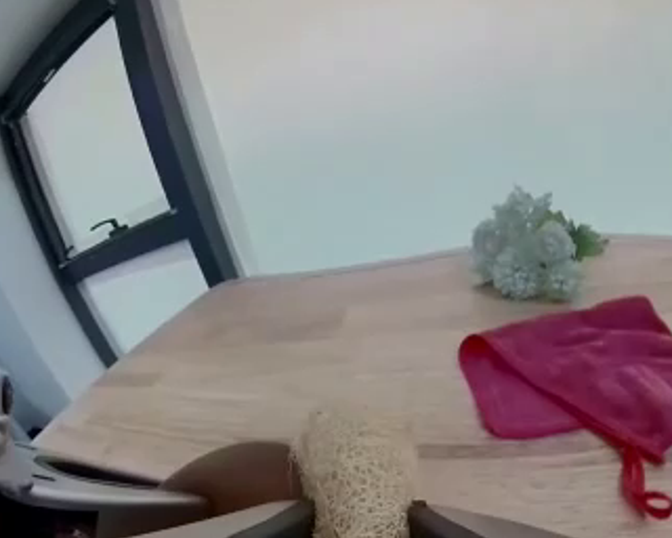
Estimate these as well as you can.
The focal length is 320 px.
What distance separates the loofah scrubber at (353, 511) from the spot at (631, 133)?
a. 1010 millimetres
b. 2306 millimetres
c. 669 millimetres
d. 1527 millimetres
a
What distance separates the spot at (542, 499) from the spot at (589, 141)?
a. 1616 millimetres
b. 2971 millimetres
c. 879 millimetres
c
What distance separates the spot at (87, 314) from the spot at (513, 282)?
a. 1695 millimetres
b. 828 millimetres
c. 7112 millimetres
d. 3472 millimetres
a
